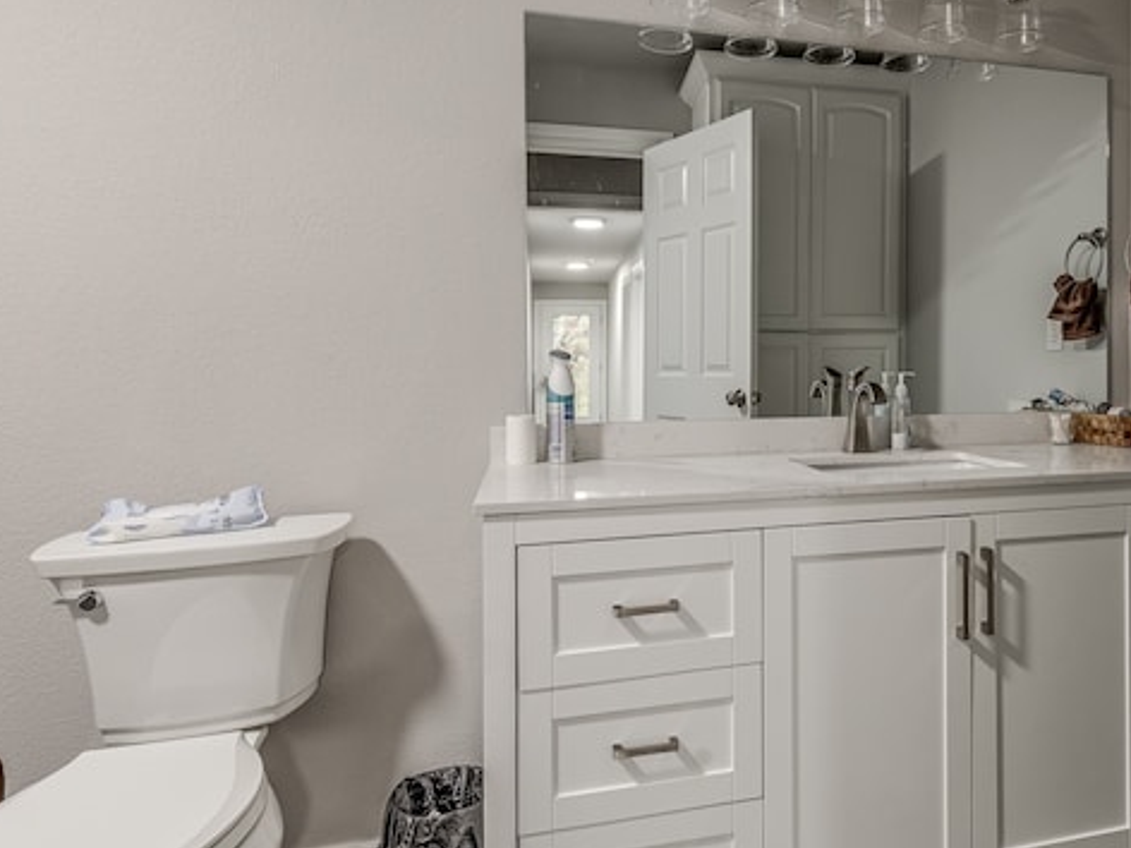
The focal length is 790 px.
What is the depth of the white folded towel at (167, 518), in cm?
147.7
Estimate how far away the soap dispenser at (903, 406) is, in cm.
195.0
